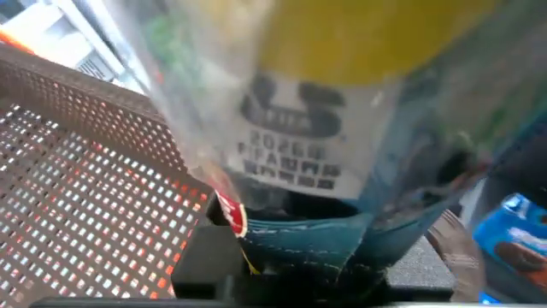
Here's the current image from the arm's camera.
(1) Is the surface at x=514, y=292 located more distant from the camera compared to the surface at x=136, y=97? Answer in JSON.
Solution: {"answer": true}
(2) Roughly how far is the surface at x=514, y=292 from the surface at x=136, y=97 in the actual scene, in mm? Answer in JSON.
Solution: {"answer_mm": 576}
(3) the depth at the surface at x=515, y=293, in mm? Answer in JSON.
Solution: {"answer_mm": 417}
